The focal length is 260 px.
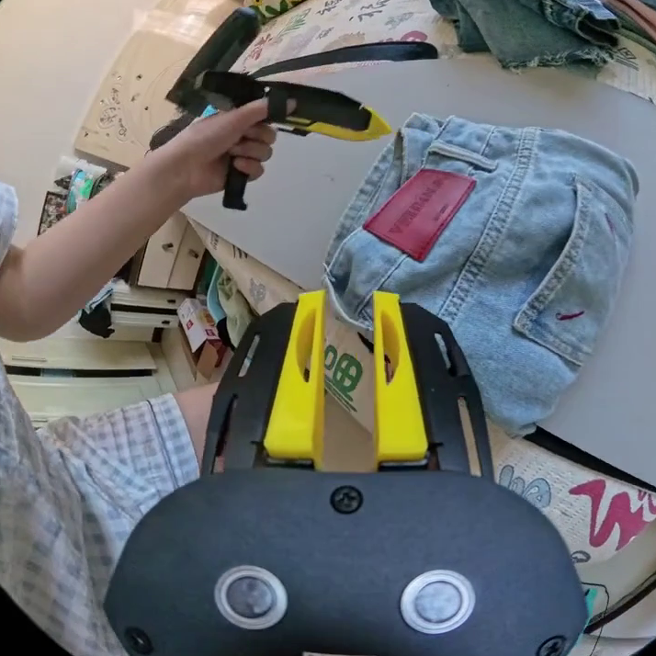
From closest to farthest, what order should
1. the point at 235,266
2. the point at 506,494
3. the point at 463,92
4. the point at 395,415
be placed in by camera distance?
the point at 506,494, the point at 395,415, the point at 463,92, the point at 235,266

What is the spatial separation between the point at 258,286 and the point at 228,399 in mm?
402

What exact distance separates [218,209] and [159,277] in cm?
91.4

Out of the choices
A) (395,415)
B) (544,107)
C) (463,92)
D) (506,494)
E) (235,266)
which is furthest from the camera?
(235,266)

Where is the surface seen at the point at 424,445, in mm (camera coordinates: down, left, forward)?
(32, -25, 62)

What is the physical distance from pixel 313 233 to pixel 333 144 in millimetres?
151

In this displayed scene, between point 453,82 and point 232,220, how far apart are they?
0.47 metres

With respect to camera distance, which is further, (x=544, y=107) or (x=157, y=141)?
(x=157, y=141)

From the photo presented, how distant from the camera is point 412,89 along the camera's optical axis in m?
0.25

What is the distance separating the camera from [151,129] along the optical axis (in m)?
0.97

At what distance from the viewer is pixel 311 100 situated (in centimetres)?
15.4

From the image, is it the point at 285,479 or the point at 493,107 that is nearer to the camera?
the point at 285,479

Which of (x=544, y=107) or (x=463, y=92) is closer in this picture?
(x=544, y=107)

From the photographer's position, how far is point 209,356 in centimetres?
116.5

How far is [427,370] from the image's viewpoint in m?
0.08

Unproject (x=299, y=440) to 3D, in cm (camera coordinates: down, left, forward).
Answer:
(3.0, 0.8, 6.6)

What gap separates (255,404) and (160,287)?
4.884 feet

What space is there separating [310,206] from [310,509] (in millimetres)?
376

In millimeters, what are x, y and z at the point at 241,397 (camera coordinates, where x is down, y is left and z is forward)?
(21, 27, 76)

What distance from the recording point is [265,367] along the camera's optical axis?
3.33 inches

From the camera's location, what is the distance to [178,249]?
1.19 meters

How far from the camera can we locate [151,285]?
1198 mm

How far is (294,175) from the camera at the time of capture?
0.38 m
